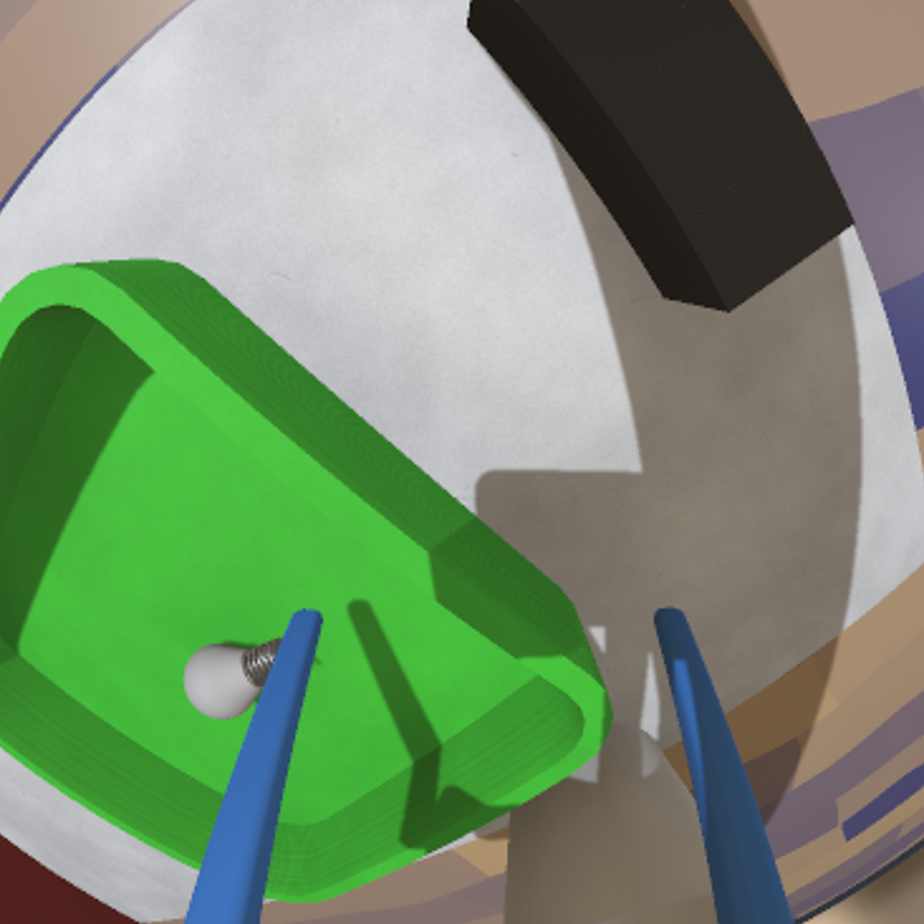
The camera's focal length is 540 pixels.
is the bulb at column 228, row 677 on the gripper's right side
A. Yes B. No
B

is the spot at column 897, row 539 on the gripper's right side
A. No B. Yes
B

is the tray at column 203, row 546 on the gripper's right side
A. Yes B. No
B

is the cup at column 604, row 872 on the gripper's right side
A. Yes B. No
A

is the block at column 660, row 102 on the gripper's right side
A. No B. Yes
B

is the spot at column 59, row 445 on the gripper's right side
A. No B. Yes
A

